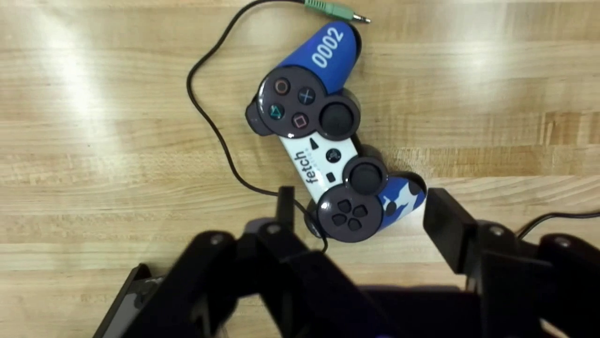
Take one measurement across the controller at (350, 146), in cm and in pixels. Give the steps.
Real size ≈ 13.8 cm
Edges: (288, 56), (399, 218)
Size in pixels = √((399 − 288)² + (218 − 56)²) = 196 px
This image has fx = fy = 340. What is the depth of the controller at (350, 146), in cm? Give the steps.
Distance = focal length × real size / size in pixels = 340 × 13.8 / 196 = 23.9 cm
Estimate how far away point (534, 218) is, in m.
0.297
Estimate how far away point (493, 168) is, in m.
0.285
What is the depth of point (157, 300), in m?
0.086
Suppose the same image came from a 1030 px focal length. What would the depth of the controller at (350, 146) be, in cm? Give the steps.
Distance = focal length × real size / size in pixels = 1030 × 13.8 / 196 = 72.5 cm
